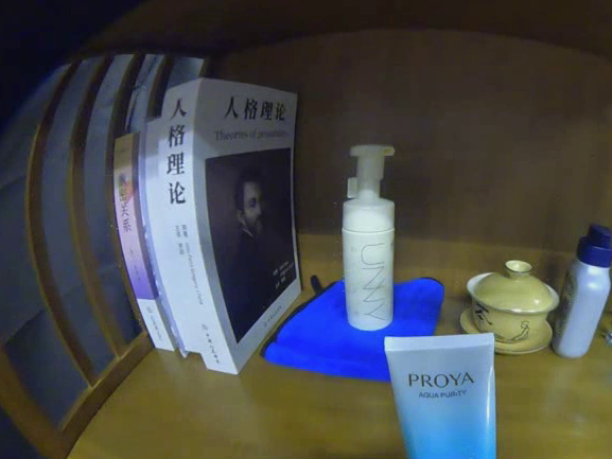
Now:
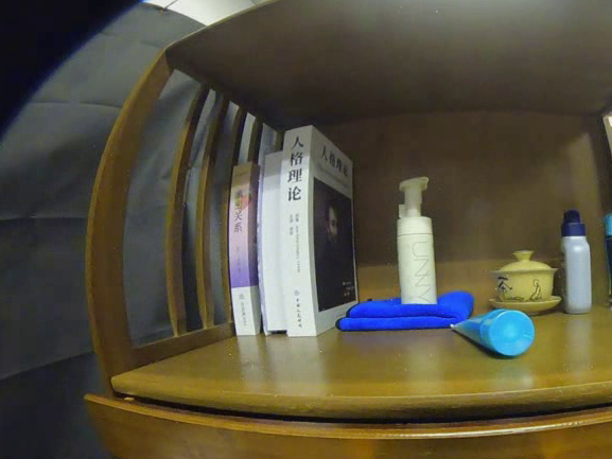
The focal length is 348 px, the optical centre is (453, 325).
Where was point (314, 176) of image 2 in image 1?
[207, 156]
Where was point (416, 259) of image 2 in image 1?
[366, 267]
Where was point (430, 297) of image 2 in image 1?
[382, 314]
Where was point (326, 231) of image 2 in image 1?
[238, 222]
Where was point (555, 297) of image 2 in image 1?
[544, 339]
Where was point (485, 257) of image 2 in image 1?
[470, 238]
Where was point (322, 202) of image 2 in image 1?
[229, 186]
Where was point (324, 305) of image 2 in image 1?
[243, 327]
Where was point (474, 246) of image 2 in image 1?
[458, 222]
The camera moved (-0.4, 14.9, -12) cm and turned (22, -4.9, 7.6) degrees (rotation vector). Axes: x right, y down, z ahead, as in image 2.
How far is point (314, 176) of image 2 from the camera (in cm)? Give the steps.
Match in image 1: (207, 156)
Lens distortion: too large to triangulate
Depth by eye ≈ 32.3 cm
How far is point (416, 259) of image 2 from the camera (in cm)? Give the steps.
Match in image 1: (366, 267)
Lens distortion: too large to triangulate
Depth by eye ≈ 39.4 cm
